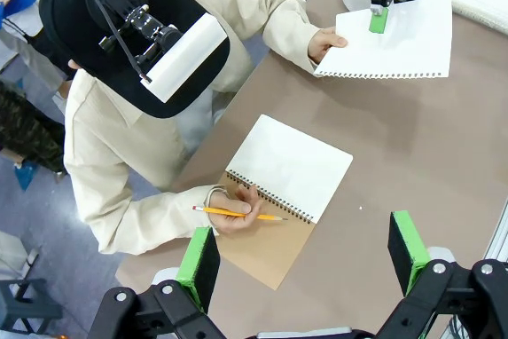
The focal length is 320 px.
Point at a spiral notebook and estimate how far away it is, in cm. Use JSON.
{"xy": [296, 170], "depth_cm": 59.8}
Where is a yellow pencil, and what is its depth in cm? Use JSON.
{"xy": [196, 208], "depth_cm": 54.2}
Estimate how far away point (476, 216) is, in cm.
48.2
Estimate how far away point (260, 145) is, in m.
0.634
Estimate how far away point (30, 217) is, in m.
1.759
